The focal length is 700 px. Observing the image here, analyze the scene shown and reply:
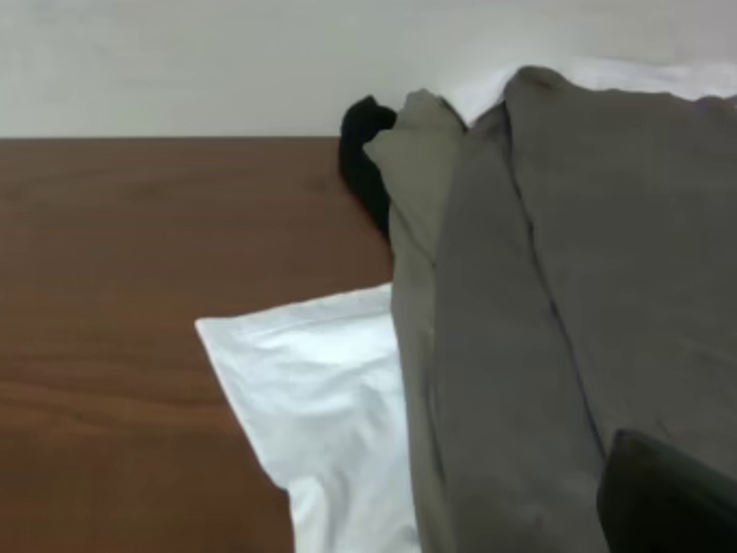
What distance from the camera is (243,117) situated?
1.946ft

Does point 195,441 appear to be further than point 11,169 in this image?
No

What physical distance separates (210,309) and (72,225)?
146 mm

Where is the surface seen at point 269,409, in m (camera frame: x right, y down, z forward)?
(-0.048, 0.063, 0.336)

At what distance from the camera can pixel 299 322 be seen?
0.389 meters

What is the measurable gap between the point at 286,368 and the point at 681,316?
189 millimetres

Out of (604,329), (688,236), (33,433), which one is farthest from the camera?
(688,236)

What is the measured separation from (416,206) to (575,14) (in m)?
0.224

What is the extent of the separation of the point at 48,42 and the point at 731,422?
535 mm

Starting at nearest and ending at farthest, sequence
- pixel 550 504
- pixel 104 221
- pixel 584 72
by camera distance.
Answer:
pixel 550 504 → pixel 104 221 → pixel 584 72

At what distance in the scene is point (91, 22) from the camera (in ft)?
1.761

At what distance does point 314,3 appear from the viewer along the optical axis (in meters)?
0.543

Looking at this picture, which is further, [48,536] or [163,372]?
[163,372]

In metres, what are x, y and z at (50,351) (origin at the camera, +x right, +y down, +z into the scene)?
(-0.172, 0.041, 0.361)

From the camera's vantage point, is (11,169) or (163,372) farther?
(11,169)

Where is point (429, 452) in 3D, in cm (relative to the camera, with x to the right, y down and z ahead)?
(2.3, 7.2, 30.0)

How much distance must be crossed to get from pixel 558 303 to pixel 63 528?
24.6 cm

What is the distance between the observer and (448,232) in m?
0.418

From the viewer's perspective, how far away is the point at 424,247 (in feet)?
1.386

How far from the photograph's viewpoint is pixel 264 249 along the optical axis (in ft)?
1.501

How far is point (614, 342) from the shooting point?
337 millimetres

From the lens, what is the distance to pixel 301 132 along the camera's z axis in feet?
1.984

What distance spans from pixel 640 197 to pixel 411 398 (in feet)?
0.666
